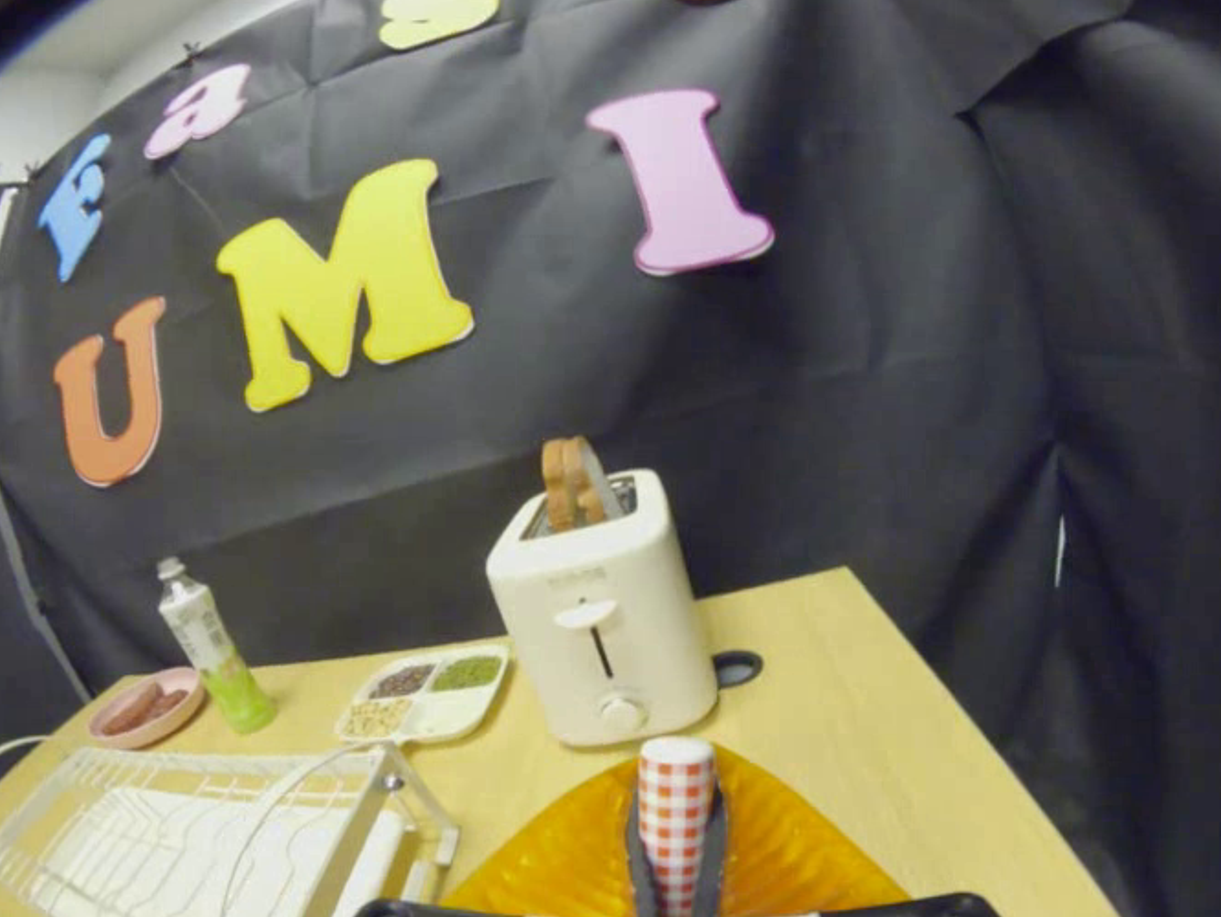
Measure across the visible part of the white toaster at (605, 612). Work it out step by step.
True size: about 11.6 cm
Endpoints: (514, 639), (690, 588)
Size in the image = sqrt((690 - 514)^2 + (639 - 588)^2) = 183 px
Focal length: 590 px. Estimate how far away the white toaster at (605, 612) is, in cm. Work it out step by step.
Distance = focal length * true size / size in the image = 590 * 11.6 / 183 = 37.4 cm
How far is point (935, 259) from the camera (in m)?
0.622
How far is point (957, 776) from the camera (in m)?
0.280
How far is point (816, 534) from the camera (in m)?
0.716
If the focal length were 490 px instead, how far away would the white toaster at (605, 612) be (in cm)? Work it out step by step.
Distance = focal length * true size / size in the image = 490 * 11.6 / 183 = 31.1 cm
